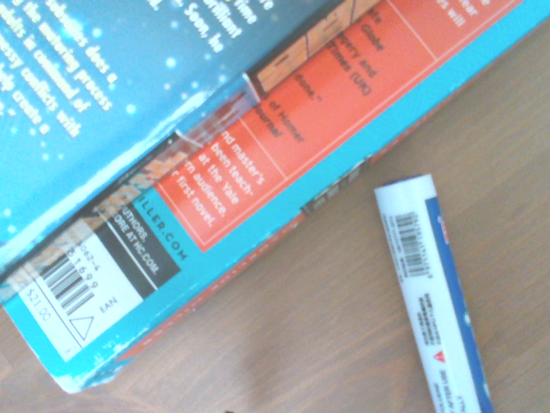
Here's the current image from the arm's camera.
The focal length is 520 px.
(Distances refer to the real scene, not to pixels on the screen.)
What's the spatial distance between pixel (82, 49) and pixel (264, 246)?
6.8 centimetres
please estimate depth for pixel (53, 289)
14.0 centimetres
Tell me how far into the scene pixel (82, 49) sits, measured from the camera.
11.0 centimetres
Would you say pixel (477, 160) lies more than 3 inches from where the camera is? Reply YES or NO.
YES
